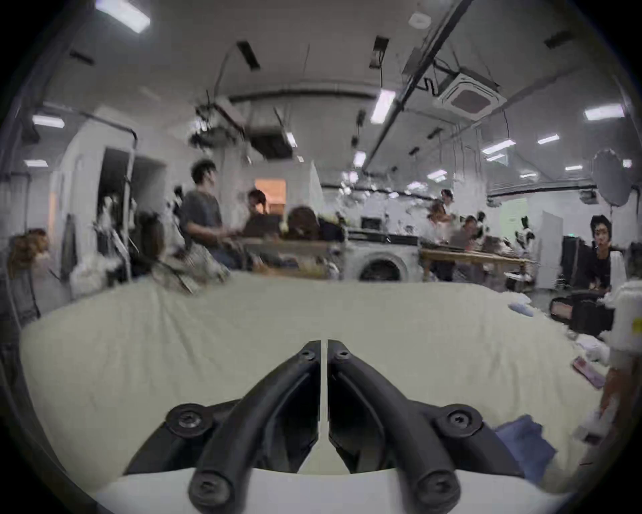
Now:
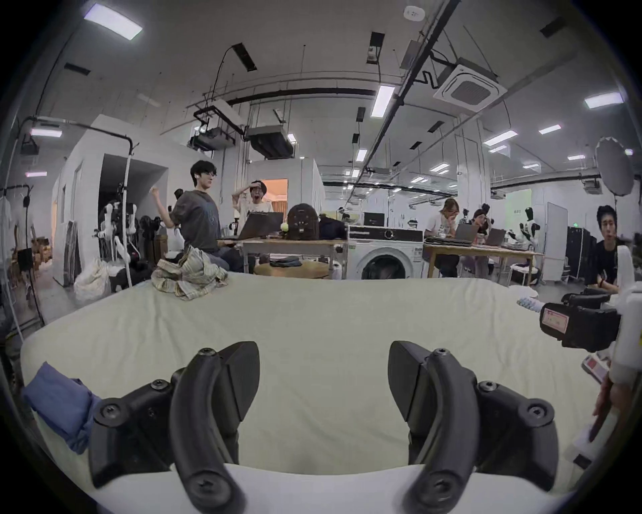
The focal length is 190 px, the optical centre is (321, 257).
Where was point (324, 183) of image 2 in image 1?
[322, 185]
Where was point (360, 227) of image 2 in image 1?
[357, 231]
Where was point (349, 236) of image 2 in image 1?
[347, 239]
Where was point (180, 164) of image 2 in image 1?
[180, 161]
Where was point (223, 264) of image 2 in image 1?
[225, 262]
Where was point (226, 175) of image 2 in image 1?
[225, 174]
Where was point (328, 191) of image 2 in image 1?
[326, 193]
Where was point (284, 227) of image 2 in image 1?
[284, 229]
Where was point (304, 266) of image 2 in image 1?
[301, 267]
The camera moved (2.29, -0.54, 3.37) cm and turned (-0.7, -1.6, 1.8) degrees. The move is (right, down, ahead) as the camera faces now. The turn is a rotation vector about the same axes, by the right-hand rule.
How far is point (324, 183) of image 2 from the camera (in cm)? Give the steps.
Same point in image 1: (322, 185)
Lens distortion: small
With the camera's turn undone = (322, 185) rotated by (0.7, 1.6, -1.8) degrees = (325, 182)
Disparity in x = 325 - 324 = 1 px, too small to triangulate
Estimated depth ≈ 755.6 cm
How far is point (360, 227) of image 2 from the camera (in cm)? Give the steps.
Same point in image 1: (357, 231)
Lens distortion: small
With the camera's turn undone = (357, 231) rotated by (0.7, 1.6, -1.8) degrees = (362, 227)
Disparity in x = 362 - 360 = 2 px, too small to triangulate
Estimated depth ≈ 132.7 cm
